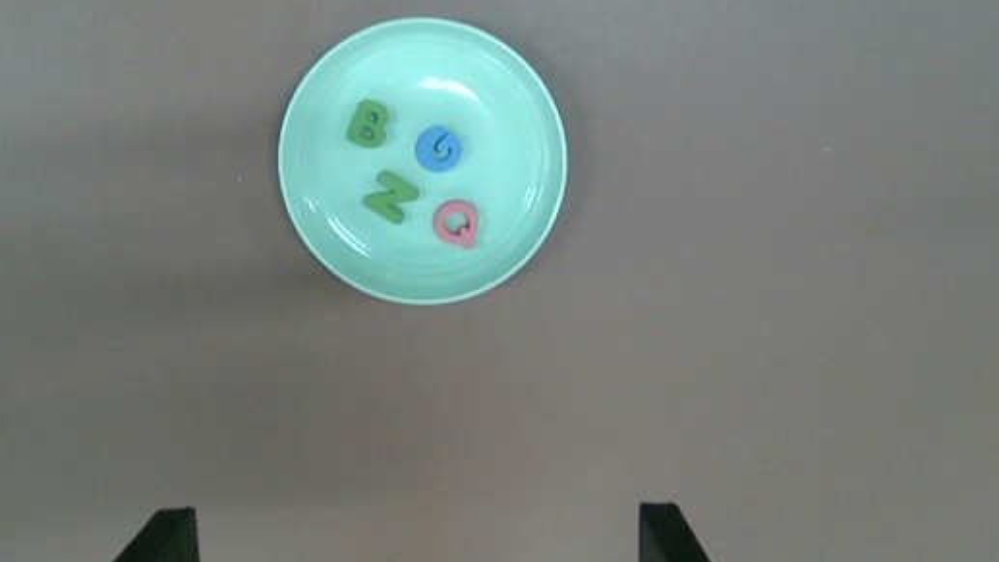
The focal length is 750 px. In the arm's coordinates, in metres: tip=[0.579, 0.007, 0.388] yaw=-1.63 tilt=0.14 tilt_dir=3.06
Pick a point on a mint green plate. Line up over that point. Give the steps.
Mint green plate: pixel (422, 145)
Going straight down, the gripper lands at: (448, 193)
Offset right in the picture ~ -0.018 m
Offset up in the picture ~ 0.035 m
Picture right, in the arm's axes = (cos(yaw), sin(yaw)) = (cos(-1.63), sin(-1.63)) = (-0.059, -0.998)
Picture up, in the arm's axes = (-sin(yaw), cos(yaw)) = (0.998, -0.059)
Move = offset right * picture right + offset up * picture up = -0.018 * (-0.059, -0.998) + 0.035 * (0.998, -0.059) = (0.036, 0.016) m
Goal = tip + move = (0.579, 0.007) + (0.036, 0.016) = (0.615, 0.023) m
Distance to move = sqrt(0.036**2 + 0.016**2) = 0.039 m
Lined up before the move (within 0.02 m)? 0.039 >= 0.02, so no
